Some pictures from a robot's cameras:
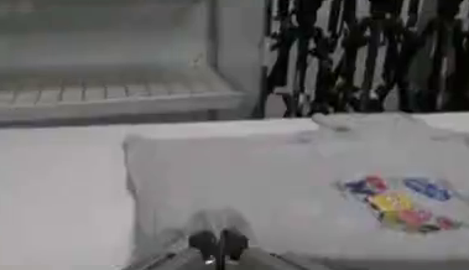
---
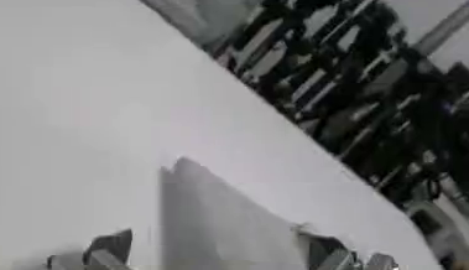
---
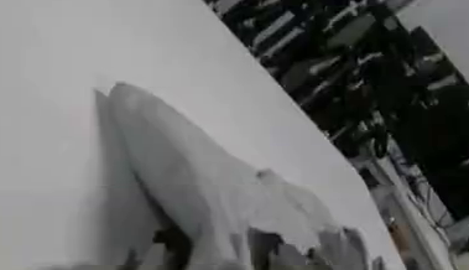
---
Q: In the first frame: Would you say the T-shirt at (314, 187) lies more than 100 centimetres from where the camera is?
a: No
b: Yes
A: a
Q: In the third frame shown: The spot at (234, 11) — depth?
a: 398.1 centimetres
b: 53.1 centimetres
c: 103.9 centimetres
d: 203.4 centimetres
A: c
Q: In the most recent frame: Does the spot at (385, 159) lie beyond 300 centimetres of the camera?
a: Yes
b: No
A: b
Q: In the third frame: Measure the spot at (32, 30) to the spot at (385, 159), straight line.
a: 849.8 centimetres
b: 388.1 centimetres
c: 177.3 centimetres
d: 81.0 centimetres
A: c
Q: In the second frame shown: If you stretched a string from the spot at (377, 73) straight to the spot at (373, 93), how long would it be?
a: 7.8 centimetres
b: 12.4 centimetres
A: b
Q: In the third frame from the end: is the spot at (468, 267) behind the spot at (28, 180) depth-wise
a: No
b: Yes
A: a
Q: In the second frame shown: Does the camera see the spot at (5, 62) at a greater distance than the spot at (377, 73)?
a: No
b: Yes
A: a
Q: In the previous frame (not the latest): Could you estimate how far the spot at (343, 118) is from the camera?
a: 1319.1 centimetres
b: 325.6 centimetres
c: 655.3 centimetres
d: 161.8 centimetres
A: d
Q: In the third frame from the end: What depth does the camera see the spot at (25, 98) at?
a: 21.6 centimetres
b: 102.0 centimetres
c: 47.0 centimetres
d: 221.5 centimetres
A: b
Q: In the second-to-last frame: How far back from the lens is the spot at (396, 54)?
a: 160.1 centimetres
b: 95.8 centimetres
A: a
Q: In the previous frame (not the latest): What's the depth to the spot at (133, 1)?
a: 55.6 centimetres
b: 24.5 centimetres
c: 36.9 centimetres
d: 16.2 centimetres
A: a
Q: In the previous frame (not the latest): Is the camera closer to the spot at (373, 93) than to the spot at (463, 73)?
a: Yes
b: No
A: a
